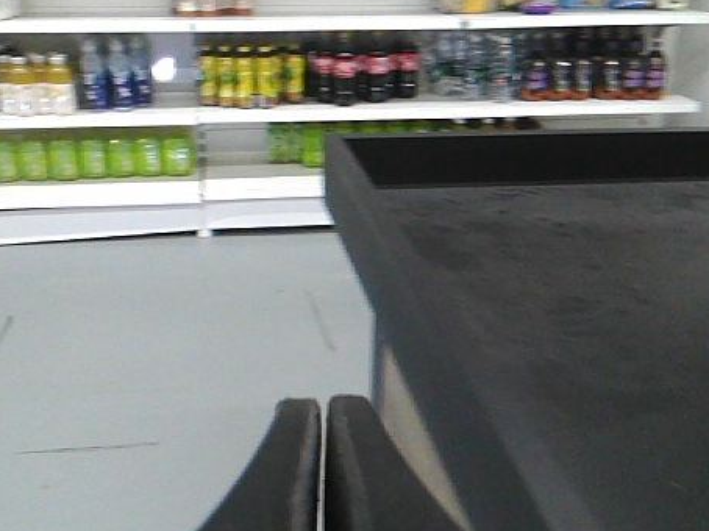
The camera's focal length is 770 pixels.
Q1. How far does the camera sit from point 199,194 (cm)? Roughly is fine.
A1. 263

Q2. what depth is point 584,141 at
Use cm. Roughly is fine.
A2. 113

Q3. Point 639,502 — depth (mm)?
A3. 520

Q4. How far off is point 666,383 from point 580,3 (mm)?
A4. 2518

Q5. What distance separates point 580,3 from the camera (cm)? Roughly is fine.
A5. 287

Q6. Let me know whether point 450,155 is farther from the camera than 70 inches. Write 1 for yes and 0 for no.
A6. 0

